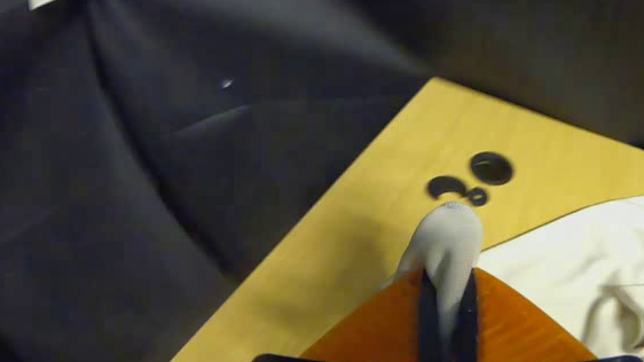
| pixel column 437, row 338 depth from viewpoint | 0.095 m |
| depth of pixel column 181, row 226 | 0.610 m |
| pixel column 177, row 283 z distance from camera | 0.644 m |
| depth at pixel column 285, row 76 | 0.523 m |
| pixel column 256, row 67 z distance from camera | 0.508 m |
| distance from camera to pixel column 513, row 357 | 0.079 m |
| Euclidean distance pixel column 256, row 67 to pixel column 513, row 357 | 0.511 m |
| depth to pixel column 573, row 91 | 0.346 m |
